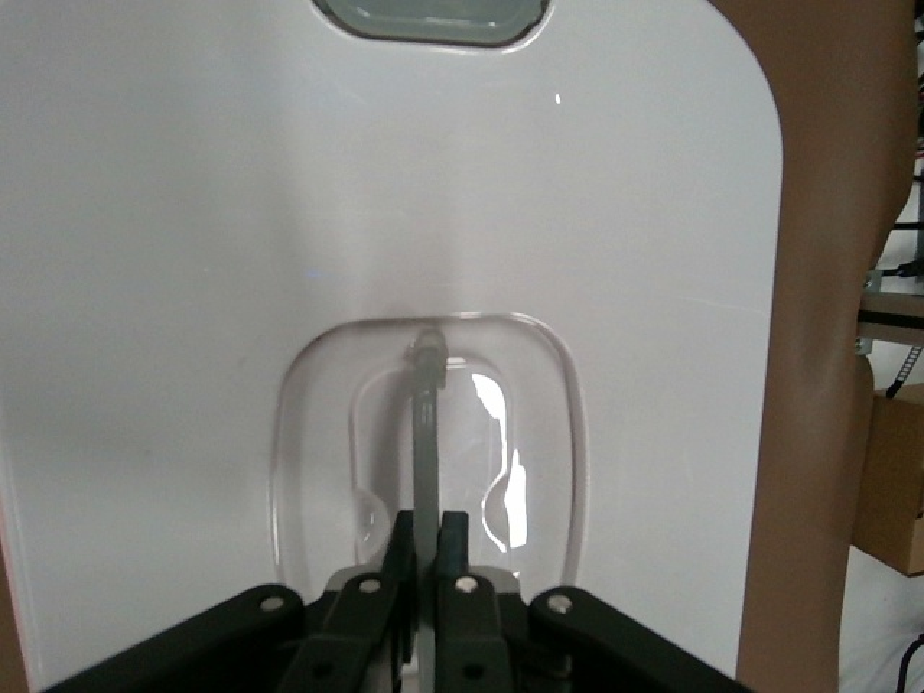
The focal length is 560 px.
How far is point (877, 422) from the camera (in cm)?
55.8
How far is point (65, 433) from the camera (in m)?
0.14
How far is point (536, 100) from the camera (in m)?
0.15
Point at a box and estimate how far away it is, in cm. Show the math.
Position in the image: (890, 508)
Edge pixels: (887, 399), (887, 563)
Span in pixels = 563 − 399 = 164 px
True span ≈ 16.5 cm
Distance from the camera = focal length × true span / span in pixels = 560 × 16.5 / 164 = 56.3 cm
